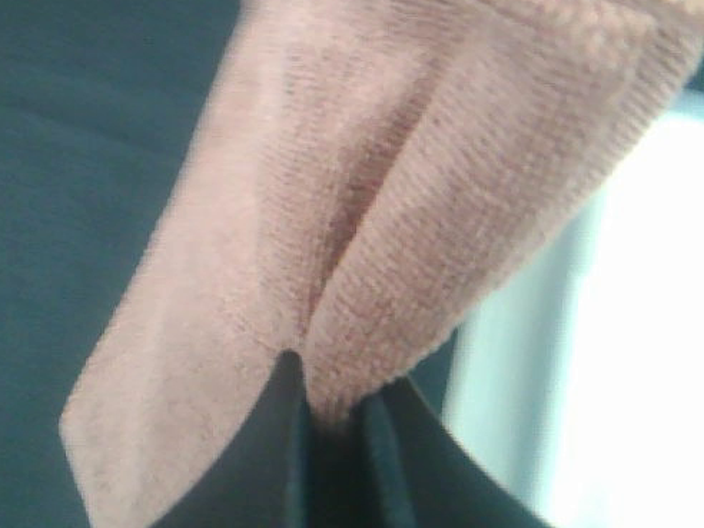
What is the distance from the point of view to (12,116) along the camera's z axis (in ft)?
1.63

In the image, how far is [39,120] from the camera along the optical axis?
500mm

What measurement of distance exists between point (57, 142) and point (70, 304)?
4.66 inches

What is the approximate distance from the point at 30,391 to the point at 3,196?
0.440 ft

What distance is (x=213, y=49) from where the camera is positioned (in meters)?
0.53

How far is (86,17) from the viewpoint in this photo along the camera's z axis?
0.52 m

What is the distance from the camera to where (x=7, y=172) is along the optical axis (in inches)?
19.17

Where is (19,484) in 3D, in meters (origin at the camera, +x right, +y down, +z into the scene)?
(-0.200, 0.132, 0.437)

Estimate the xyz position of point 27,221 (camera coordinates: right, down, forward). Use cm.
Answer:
(-22.0, -2.9, 48.0)

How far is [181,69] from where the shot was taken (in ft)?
1.73

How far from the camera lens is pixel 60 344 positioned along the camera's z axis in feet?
1.51

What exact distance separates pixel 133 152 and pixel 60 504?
0.769 ft

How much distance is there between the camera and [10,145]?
49.3 cm

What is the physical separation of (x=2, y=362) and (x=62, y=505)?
9.6cm

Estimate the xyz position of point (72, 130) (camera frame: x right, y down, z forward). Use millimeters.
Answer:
(-200, -95, 502)

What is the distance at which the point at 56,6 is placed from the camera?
52.1cm
